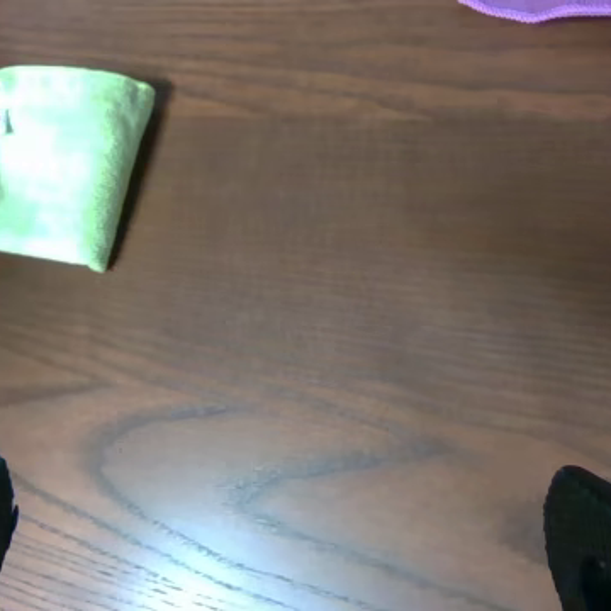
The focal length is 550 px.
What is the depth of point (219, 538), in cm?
29.0
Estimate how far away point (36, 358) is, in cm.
34.9
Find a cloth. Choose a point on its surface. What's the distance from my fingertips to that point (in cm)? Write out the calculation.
Where the fingertips would meet: at (273, 505), depth ≈ 9.5 cm
Cloth: at (51, 168), depth ≈ 33.9 cm
Forward = object depth - fingertip depth = 33.9 - 9.5 = 24.4 cm
Right of the fingertips ≈ -13.7 cm
Down from the fingertips ≈ -11.8 cm
Distance = sqrt(forward^2 + right^2 + down^2) = sqrt(24.4^2 + (-13.7)^2 + (-11.8)^2) = 30.4 cm
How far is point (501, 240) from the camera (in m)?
0.287
